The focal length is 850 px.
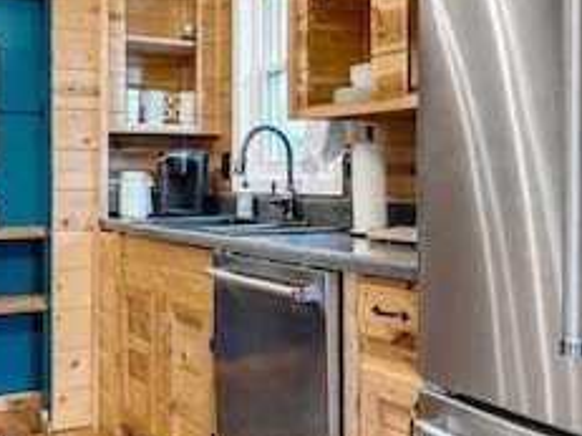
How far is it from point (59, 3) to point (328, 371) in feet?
7.16

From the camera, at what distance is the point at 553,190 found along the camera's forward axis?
1305 millimetres

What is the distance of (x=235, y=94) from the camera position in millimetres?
3928

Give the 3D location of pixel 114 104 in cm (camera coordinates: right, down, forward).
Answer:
(-82, -53, 385)

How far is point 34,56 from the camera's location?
148 inches

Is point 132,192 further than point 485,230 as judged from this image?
Yes

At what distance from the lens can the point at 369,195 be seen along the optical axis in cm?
274

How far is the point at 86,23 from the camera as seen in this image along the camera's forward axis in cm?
355

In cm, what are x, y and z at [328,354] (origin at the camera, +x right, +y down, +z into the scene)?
(8, 33, 209)

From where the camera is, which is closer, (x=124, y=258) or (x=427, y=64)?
(x=427, y=64)

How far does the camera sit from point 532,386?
53.5 inches

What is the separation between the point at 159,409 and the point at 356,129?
1.24 m

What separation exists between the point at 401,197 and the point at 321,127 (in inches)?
25.1

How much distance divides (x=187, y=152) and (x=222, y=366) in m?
1.59

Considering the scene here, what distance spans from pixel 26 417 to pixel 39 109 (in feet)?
4.53

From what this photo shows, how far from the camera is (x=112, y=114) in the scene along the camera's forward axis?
150 inches

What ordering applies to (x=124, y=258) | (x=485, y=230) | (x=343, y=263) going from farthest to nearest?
(x=124, y=258) > (x=343, y=263) > (x=485, y=230)

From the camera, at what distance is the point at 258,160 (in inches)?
149

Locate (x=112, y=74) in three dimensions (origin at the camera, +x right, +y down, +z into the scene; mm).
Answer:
(-833, -665, 3835)

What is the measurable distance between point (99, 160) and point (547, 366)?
262 centimetres

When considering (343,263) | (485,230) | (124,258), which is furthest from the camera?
(124,258)

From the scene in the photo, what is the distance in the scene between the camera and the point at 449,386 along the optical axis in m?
1.54
